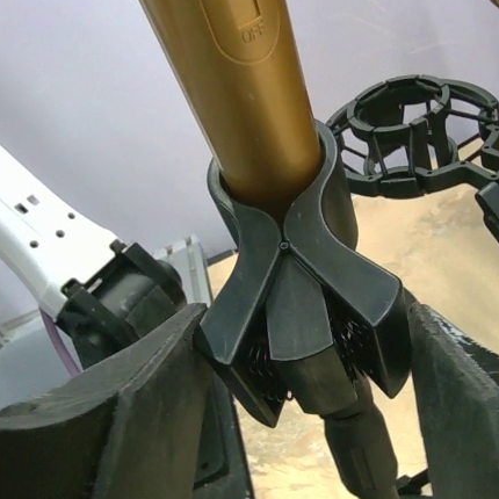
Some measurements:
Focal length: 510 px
**Give the distance from the end effector fingertips to the gold microphone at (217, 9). [millimetres]**
91 mm

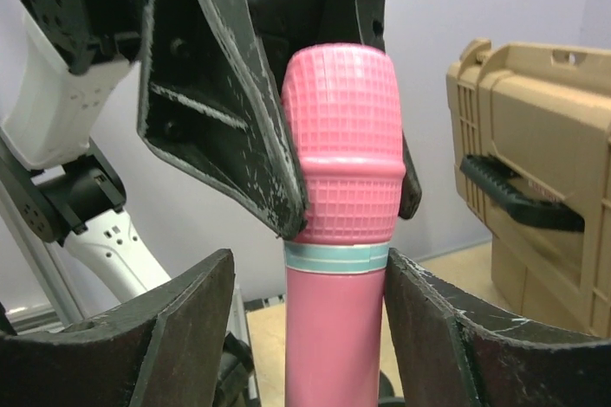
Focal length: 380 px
**Give the distance from the end effector fingertips to the pink microphone. [millimetres]**
70 mm

